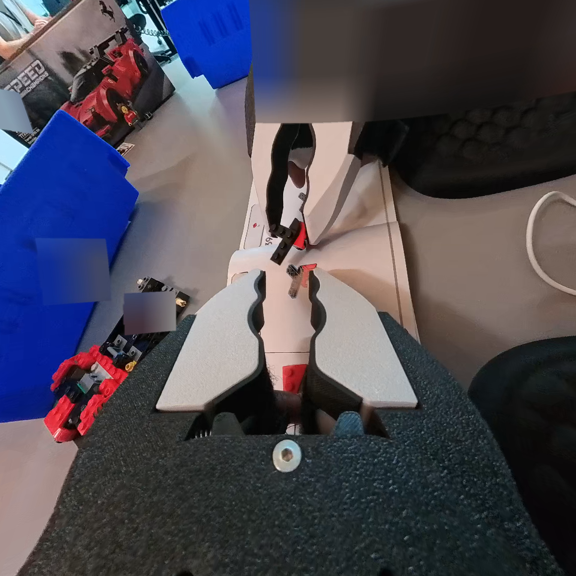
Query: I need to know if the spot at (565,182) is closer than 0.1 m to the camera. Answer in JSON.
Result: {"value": false}
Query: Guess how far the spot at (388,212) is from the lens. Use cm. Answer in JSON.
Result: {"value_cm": 17.3}
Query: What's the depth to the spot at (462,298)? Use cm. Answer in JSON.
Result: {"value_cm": 13.4}
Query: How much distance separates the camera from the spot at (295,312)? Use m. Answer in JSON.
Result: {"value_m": 0.165}
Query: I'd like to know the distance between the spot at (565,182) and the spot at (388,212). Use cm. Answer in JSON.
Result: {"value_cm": 9.5}
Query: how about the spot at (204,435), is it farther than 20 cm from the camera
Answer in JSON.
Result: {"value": false}
